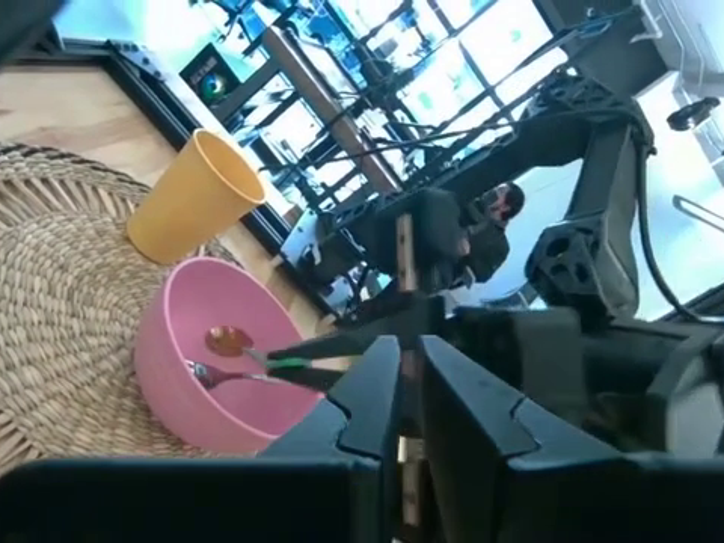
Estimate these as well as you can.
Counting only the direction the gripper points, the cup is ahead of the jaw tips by 11.9 in.
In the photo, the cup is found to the left of the gripper.
